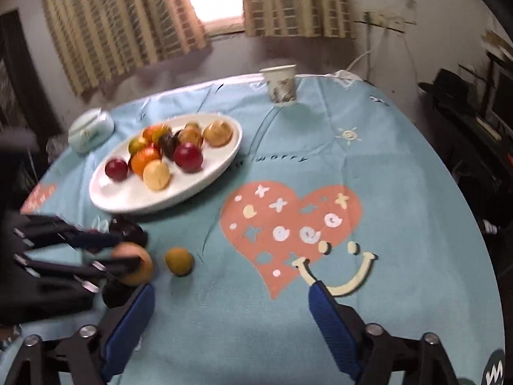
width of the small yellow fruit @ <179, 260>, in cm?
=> 2.9
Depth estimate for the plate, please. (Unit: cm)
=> 30.4
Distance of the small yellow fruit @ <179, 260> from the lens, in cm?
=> 20.8
